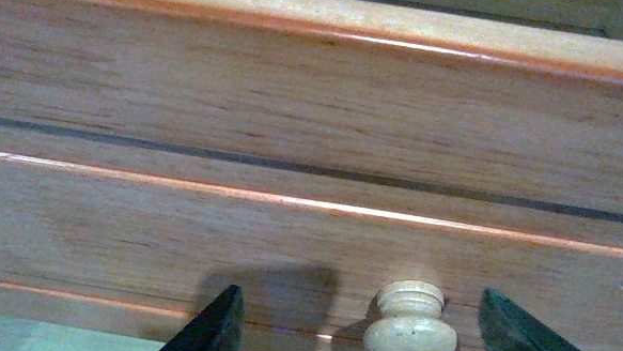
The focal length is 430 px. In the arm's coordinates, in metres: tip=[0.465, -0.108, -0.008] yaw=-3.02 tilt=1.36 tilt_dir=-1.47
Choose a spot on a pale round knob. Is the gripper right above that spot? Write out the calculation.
Pale round knob: at (409, 327)
Where the gripper would land: (358, 303)
Error right in the picture ≈ 0.013 m
Error up in the picture ≈ -0.004 m
Picture right, in the arm's axes = (cos(yaw), sin(yaw)) = (cos(-3.02), sin(-3.02)) = (-0.993, -0.121)
Picture up, in the arm's axes = (-sin(yaw), cos(yaw)) = (0.121, -0.993)
Move = error right × picture right + error up × picture up = 0.013 × (-0.993, -0.121) + (-0.004) × (0.121, -0.993) = (-0.013, 0.002) m
Goal = tip + move = (0.465, -0.108) + (-0.013, 0.002) = (0.452, -0.106) m
Distance to move = √((-0.013)² + 0.002²) = 0.013 m
Lined up (within 0.02 m)? 0.013 < 0.02, so yes
